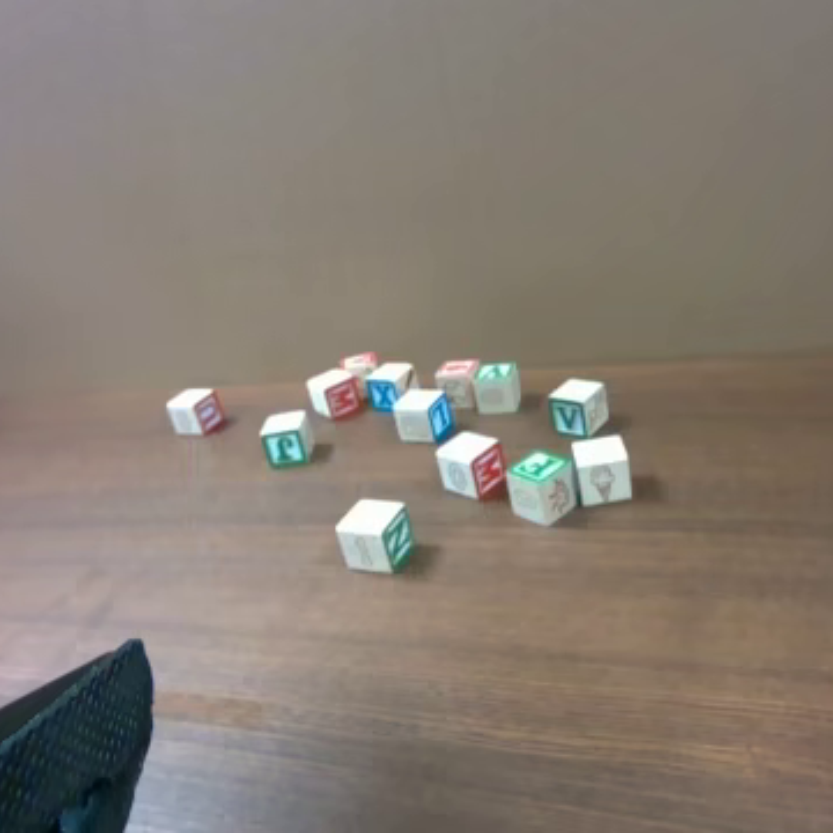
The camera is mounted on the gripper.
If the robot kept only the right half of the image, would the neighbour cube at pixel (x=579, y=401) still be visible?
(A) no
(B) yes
B
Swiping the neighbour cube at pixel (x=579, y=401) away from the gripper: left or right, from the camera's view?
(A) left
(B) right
B
